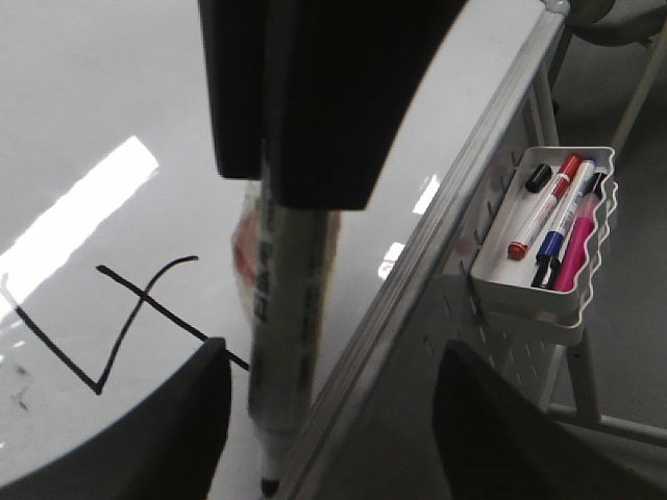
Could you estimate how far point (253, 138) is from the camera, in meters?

~0.113 meters.

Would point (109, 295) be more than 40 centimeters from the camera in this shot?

No.

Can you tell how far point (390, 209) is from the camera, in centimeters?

~28.4 centimeters.

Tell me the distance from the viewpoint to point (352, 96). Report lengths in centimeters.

~7.9 centimeters.

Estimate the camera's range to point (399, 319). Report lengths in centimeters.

~24.8 centimeters.

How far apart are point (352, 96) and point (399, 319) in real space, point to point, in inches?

~7.2 inches.

